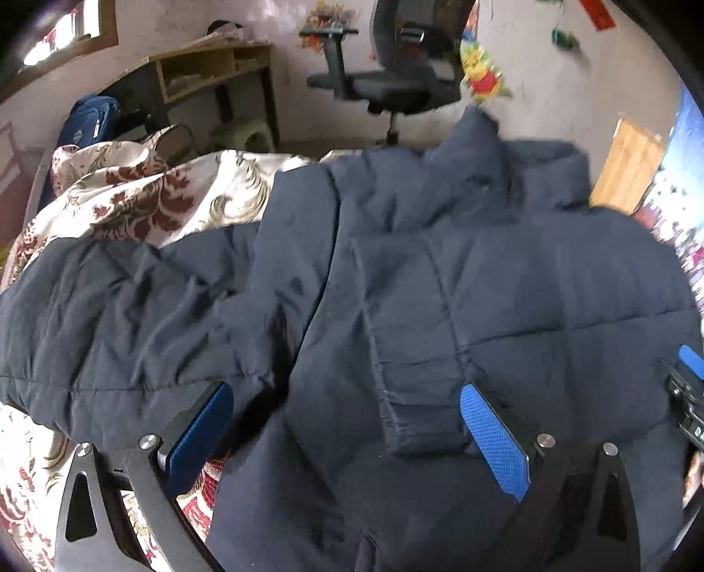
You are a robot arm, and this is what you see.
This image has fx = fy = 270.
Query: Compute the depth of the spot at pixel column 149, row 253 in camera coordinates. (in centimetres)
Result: The depth is 19.1cm.
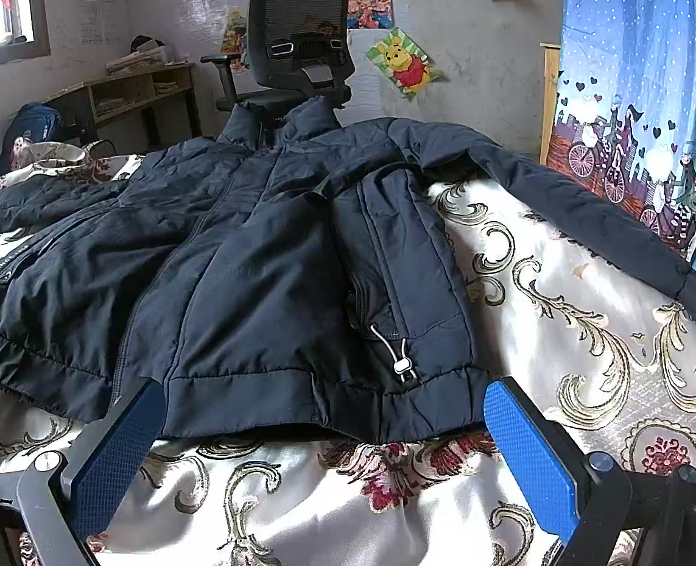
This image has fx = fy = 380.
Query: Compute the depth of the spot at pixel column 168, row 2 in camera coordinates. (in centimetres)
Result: The depth is 155.0cm.
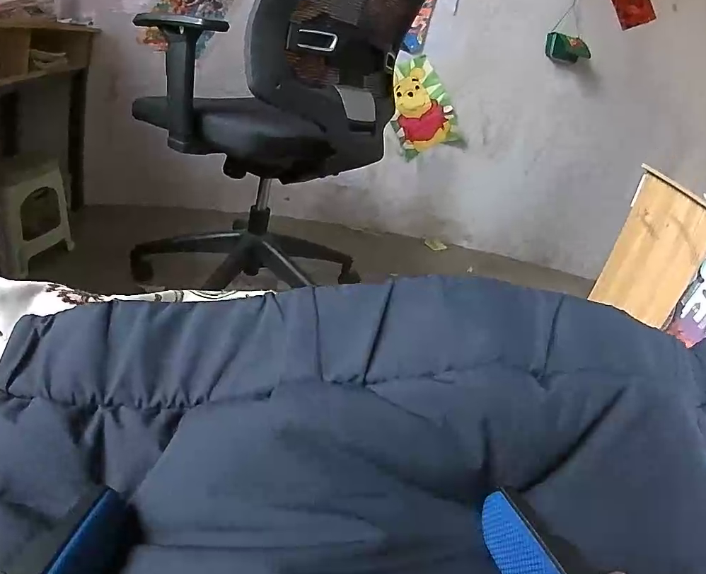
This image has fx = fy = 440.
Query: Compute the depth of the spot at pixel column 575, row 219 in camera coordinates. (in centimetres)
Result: The depth is 205.8cm.
